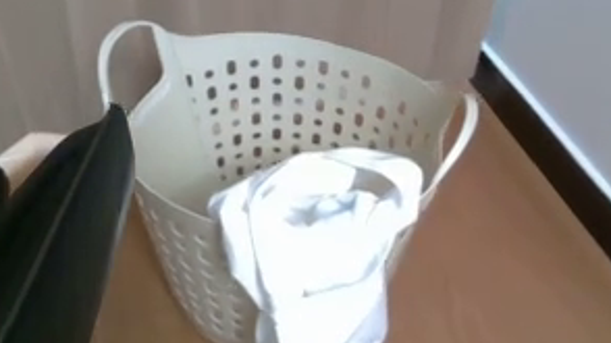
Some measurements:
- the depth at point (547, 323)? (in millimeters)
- Approximately 1035 millimeters.
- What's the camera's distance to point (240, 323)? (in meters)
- Approximately 0.879 meters.
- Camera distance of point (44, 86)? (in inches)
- Approximately 46.8 inches.
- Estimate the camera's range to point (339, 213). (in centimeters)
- Approximately 72.6 centimeters.
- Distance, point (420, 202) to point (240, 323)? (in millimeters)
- Approximately 315 millimeters.
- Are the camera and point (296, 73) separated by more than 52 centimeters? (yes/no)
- Yes.
